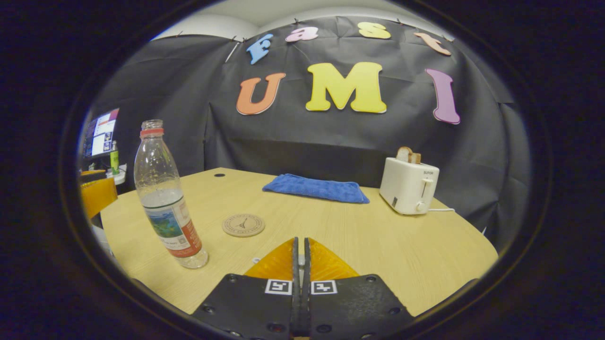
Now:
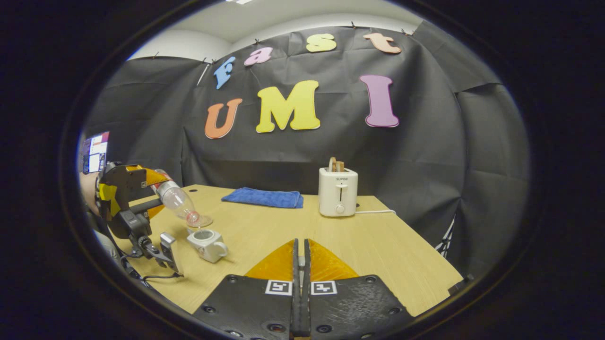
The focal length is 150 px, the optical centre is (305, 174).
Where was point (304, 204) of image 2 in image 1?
[369, 199]
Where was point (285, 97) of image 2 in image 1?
[344, 75]
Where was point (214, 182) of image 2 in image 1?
[244, 165]
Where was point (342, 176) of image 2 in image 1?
[429, 170]
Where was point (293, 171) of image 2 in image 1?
[352, 159]
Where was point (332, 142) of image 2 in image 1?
[400, 131]
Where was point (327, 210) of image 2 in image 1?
[405, 207]
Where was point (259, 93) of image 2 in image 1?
[309, 68]
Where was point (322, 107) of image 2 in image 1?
[387, 92]
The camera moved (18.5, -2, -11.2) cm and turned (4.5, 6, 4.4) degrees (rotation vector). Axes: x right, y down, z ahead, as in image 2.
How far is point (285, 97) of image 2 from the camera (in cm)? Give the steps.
Match in image 1: (344, 75)
Lens distortion: too large to triangulate
Depth: about 70.3 cm
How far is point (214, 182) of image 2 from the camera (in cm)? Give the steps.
Match in image 1: (244, 165)
Lens distortion: too large to triangulate
Depth: about 87.6 cm
